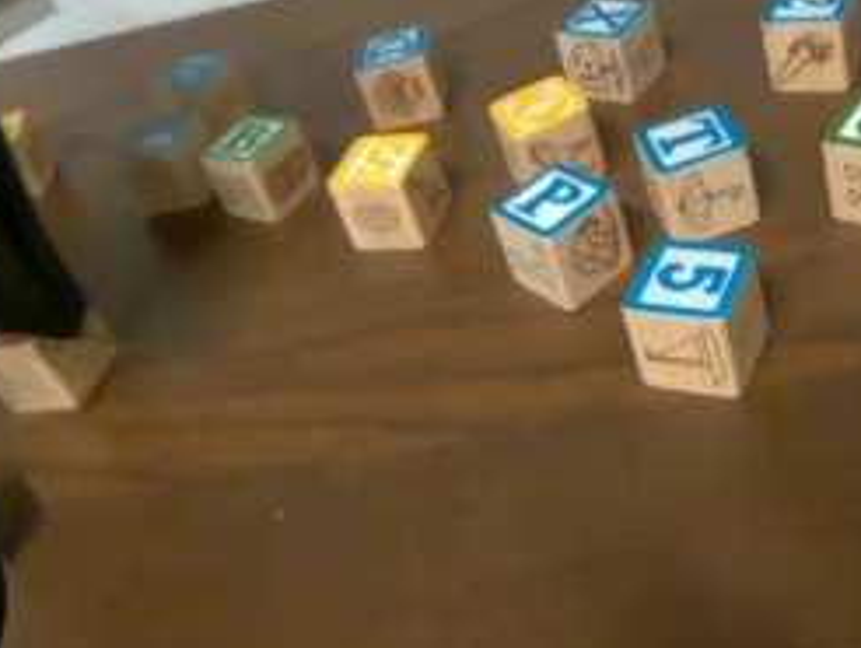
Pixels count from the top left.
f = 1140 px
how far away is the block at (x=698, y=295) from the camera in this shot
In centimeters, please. Roughly 30.3 centimeters.
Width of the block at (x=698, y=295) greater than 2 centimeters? Yes.
